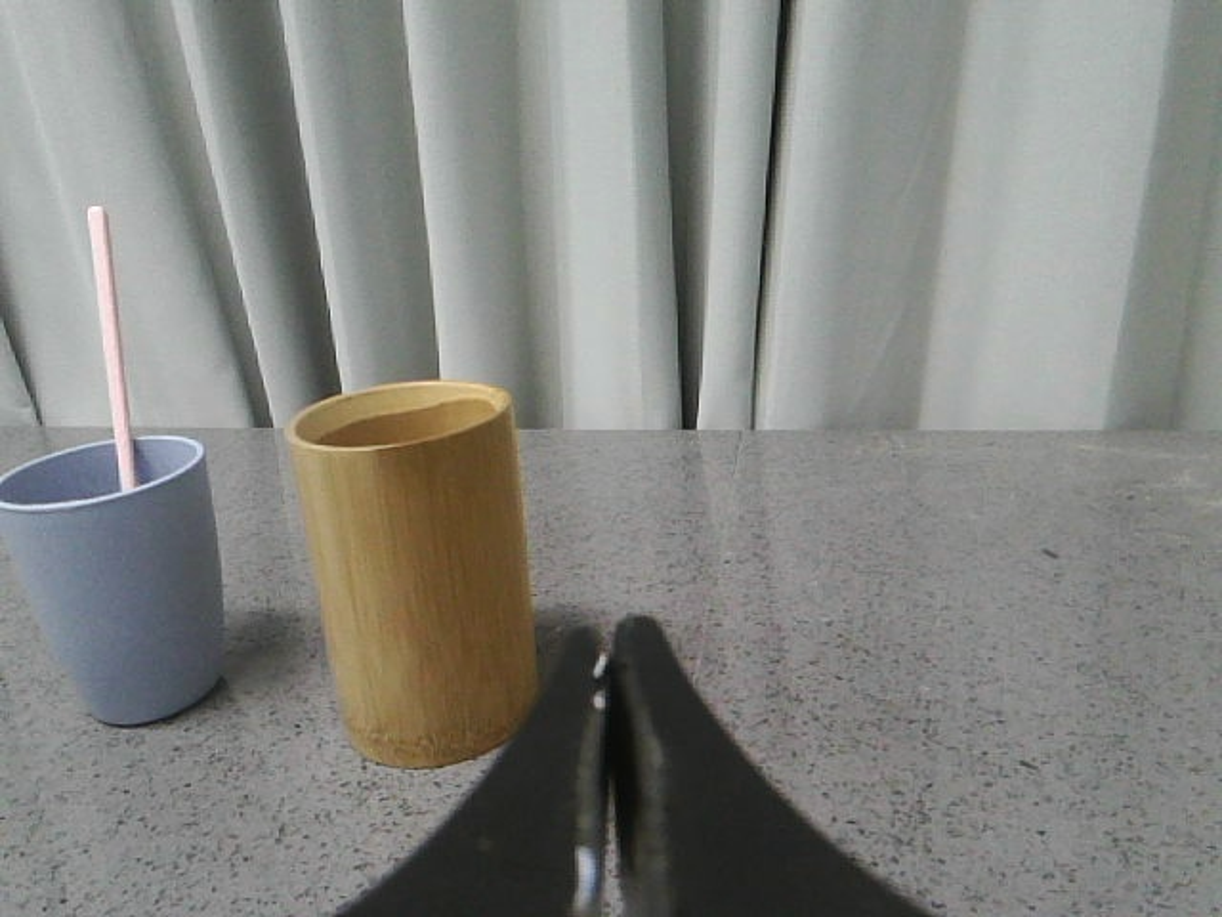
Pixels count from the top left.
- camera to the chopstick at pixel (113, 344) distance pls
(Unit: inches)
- 15.9 inches
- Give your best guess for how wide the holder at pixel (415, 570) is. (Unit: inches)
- 3.0 inches
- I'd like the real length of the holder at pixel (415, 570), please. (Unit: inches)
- 5.8 inches
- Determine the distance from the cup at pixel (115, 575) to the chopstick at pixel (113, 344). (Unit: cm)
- 10.5 centimeters
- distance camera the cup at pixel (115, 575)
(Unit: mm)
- 356 millimeters
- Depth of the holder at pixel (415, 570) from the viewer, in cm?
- 32.3 centimeters
